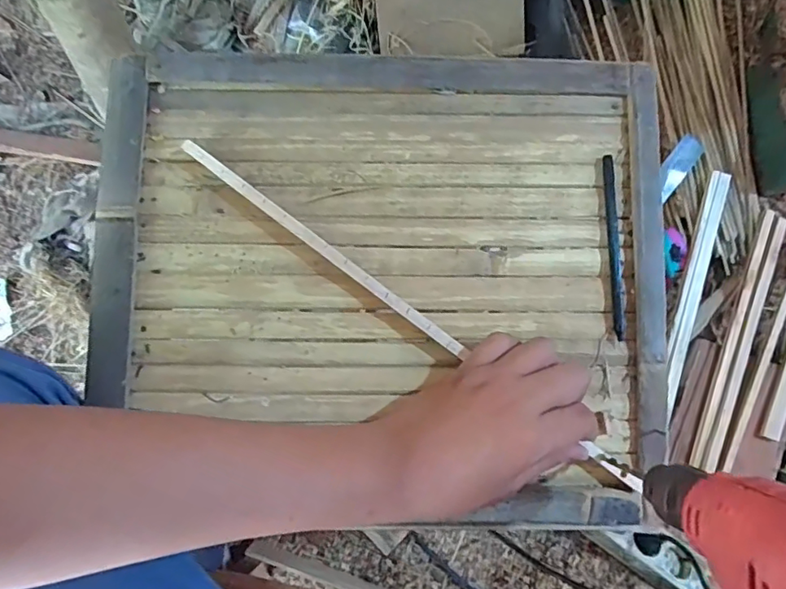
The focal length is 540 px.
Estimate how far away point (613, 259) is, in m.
0.404
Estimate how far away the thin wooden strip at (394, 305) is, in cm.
37.1
